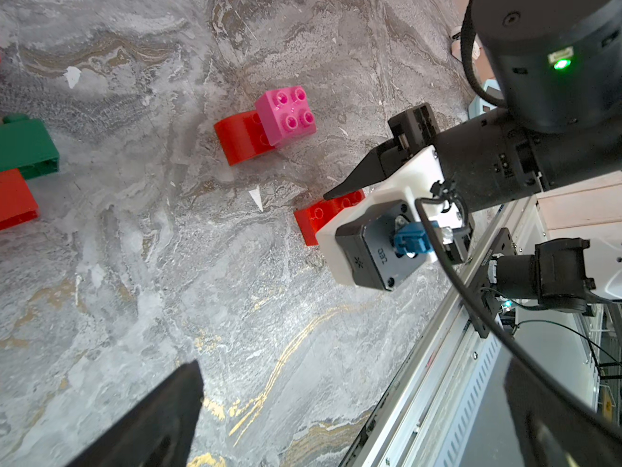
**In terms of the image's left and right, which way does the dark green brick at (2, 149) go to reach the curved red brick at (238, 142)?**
right

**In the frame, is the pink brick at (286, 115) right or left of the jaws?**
left

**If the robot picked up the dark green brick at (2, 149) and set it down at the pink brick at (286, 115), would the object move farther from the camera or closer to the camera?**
farther

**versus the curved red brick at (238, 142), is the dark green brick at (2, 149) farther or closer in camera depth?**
closer

